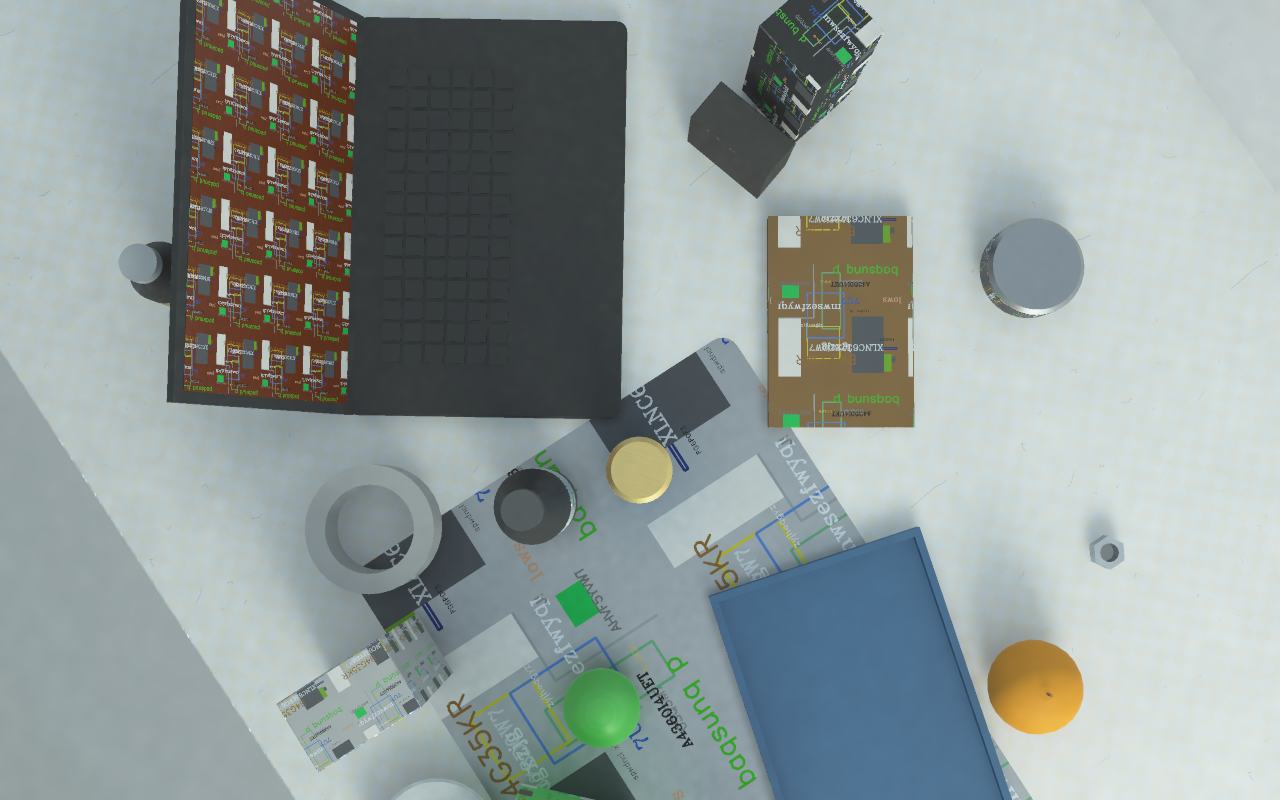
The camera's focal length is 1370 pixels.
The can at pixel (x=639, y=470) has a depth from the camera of 1.08 metres.
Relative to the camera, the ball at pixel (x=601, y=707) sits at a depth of 1.14 metres.
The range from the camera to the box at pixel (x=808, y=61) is 1.05 metres.
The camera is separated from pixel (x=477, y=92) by 1.22 metres.
